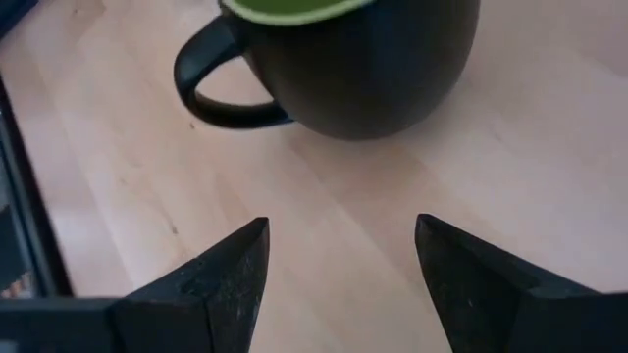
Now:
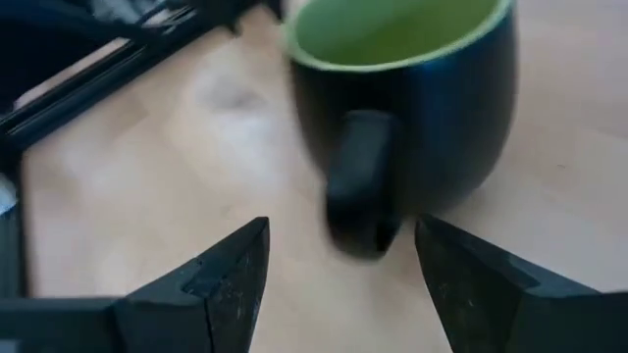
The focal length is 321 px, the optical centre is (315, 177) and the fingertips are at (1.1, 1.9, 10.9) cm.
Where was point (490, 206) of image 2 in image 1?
[440, 131]
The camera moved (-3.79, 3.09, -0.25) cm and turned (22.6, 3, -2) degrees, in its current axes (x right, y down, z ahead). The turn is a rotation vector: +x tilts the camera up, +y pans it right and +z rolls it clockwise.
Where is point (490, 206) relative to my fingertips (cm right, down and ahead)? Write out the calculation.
Match in image 1: (440, 131)
Lens distortion: small
Corrected for the turn = (440, 131) rotated by (-22.6, -3, 2) degrees = (423, 264)
Disparity in x = 423 - 490 = -67 px
Pixels from centre = 423 - 315 = 108 px
Depth = (focal length * move right - pixels from centre * move ahead) / disparity = (321 * (-3.79) - 108 * (-0.25)) / (-67) = (-1216.59 - (-27)) / (-67) = -1189.59 / (-67) = 17.8 cm
Right of the camera = (x - centre x) * depth / focal length = (490 - 315) * 17.8 / 321 = 9.7 cm
Down from the camera = (y - centre y) * depth / focal length = (206 - 177) * 17.8 / 321 = 1.6 cm
From the fingertips = (right, down, depth) - fingertips = (9.7, 1.6, 17.8) - (1.1, 1.9, 10.9) = (8.6, -0.3, 6.9) cm
If I closed now, would that point be between the fingertips? no
